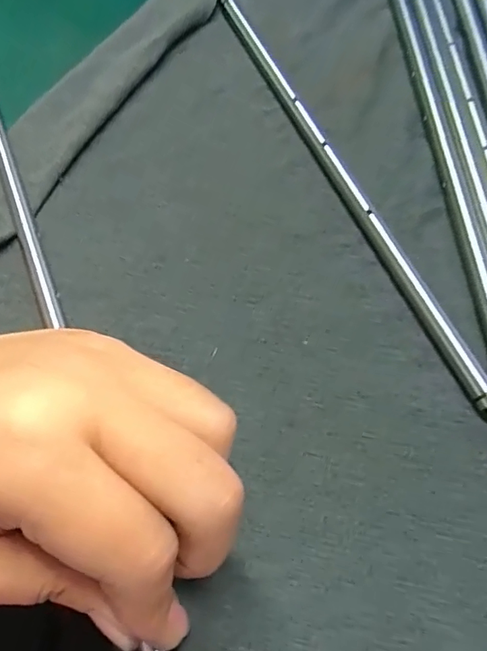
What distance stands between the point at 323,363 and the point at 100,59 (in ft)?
0.609

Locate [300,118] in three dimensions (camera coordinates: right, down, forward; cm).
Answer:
(2.4, -9.1, 23.0)

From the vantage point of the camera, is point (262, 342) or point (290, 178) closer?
point (262, 342)

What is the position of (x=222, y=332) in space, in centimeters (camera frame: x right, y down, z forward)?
(-0.8, 0.3, 18.2)

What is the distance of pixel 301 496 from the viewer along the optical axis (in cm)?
15.3

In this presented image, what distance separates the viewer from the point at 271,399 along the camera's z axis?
0.169 metres

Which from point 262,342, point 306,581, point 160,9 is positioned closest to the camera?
point 306,581

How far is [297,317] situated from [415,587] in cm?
9.5

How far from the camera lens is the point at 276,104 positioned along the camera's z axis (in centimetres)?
24.1

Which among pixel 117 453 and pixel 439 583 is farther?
pixel 439 583

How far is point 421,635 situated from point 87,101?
0.809ft

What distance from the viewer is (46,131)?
22.0 centimetres

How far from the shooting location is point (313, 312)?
187 mm

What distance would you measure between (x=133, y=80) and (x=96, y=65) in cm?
1.9

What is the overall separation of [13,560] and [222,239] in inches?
5.42

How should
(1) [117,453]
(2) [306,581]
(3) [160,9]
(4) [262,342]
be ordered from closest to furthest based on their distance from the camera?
1. (1) [117,453]
2. (2) [306,581]
3. (4) [262,342]
4. (3) [160,9]

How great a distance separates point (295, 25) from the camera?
0.277m

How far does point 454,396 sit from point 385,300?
0.139 ft

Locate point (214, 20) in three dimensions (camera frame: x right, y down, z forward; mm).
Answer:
(-16, -158, 272)

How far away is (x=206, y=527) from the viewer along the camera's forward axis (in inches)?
4.27

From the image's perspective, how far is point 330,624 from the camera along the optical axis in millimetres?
136

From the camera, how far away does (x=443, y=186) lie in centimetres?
21.6

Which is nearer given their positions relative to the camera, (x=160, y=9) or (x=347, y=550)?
(x=347, y=550)
